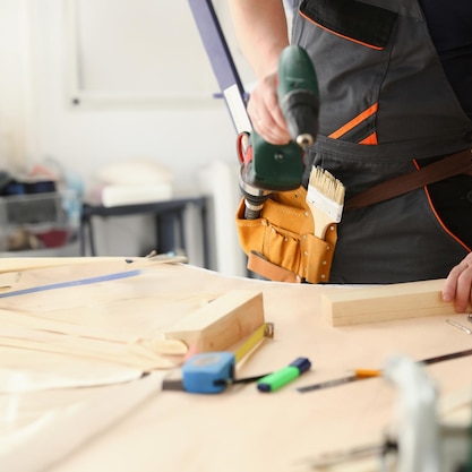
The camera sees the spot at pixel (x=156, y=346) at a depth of 1.62 metres.
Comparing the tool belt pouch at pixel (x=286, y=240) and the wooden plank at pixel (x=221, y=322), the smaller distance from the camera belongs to the wooden plank.
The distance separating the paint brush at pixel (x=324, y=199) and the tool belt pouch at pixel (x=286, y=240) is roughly 0.10 metres.
